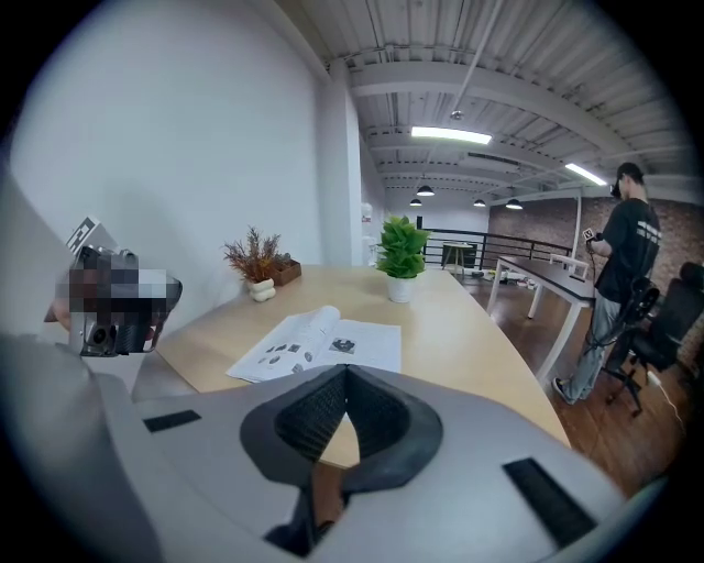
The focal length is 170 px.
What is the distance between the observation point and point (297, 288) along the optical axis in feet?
2.432

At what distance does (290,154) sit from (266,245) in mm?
833

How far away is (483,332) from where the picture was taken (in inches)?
14.63

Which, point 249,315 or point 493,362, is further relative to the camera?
point 249,315

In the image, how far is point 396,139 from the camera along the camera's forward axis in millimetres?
2661

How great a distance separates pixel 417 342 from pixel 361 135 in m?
3.799

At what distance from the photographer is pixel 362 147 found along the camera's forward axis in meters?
2.820

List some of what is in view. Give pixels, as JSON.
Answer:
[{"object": "person", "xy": [623, 287]}]

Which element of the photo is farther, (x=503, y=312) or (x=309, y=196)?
(x=503, y=312)

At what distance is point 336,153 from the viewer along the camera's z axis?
1.288m

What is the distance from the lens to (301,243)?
1.214 m

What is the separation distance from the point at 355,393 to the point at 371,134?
4131 mm

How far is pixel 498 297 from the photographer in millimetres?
2235

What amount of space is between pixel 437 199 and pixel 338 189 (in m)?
4.607

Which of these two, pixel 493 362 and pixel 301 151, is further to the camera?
pixel 301 151

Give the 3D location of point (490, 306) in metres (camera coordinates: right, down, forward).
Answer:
(1.717, 0.270, 1.657)

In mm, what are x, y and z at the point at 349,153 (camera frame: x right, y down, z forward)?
(3, -1221, 1316)

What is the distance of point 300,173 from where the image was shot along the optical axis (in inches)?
42.29
